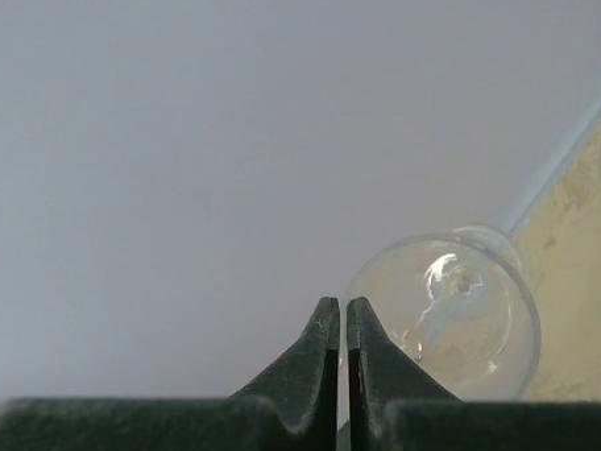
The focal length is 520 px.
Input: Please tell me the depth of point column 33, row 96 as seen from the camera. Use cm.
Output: 66.1 cm.
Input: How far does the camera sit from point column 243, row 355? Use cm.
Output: 93.5 cm.
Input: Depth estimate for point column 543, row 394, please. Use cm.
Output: 64.1 cm.
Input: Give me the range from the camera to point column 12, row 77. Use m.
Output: 0.646 m.
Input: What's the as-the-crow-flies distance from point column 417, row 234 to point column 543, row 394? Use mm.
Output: 305 mm.
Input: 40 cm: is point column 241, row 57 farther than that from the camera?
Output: Yes.
